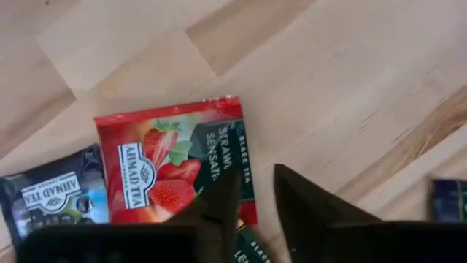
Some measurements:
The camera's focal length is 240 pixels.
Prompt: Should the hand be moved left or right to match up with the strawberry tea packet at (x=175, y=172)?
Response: left

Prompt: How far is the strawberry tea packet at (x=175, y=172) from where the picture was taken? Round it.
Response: approx. 0.12 m

